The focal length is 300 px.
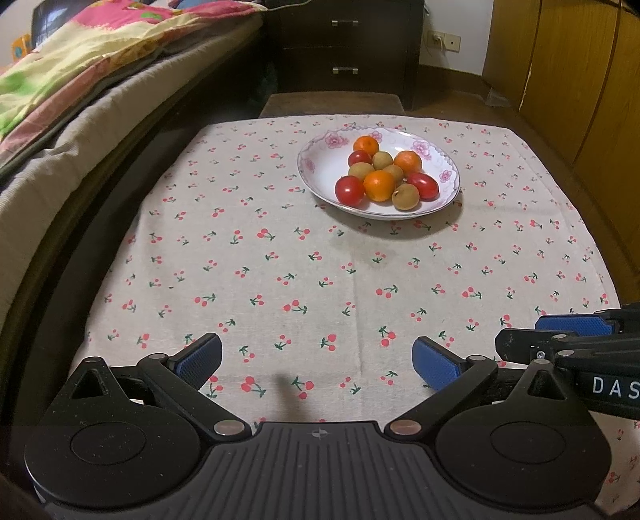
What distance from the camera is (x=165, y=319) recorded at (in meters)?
0.236

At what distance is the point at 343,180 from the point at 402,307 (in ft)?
0.459

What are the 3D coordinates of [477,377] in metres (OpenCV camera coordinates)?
(0.049, 0.033, 0.080)

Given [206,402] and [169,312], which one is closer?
[206,402]

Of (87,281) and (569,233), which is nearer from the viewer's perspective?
(87,281)

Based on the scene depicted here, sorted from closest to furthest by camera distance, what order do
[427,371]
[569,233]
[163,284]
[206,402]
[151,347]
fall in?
1. [206,402]
2. [427,371]
3. [151,347]
4. [163,284]
5. [569,233]

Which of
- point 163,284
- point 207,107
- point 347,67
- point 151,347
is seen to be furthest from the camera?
point 347,67

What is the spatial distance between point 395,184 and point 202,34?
0.553 meters

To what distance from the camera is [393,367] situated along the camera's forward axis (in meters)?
0.214

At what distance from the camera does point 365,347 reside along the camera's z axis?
226 millimetres

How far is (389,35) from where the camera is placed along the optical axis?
80.6 cm

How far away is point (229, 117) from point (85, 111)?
43.2 cm

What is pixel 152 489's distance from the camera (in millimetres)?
37

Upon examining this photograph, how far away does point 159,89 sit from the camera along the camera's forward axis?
0.341 metres

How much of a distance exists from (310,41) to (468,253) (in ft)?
3.308

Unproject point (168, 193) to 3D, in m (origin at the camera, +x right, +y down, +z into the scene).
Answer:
(-0.196, -0.101, 0.346)

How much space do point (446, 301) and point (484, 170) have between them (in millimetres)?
239

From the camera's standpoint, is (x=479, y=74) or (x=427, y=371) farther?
(x=479, y=74)

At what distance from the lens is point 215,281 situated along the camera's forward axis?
26.5 centimetres

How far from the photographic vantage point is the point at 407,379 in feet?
0.679

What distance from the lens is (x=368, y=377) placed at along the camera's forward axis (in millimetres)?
210

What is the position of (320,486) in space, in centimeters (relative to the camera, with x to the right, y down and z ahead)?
(0.0, 3.9, 4.4)

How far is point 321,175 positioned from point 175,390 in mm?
302
